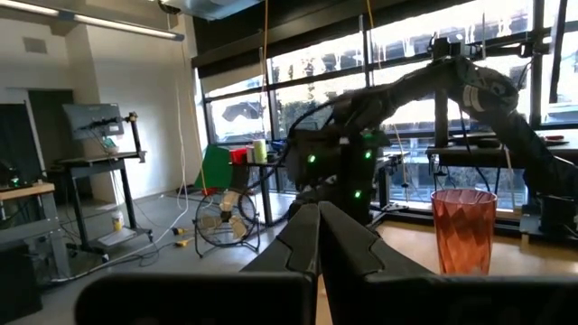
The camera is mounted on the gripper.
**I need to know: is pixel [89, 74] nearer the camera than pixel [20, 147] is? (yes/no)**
No

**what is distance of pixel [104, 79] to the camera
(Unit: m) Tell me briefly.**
3.97 m, roughly.

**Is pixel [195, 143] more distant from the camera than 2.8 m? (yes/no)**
Yes

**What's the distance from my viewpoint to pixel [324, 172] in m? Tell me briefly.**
Maybe 0.42 m.

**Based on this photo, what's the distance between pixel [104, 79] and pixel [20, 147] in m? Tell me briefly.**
Best guess: 1.86 m.

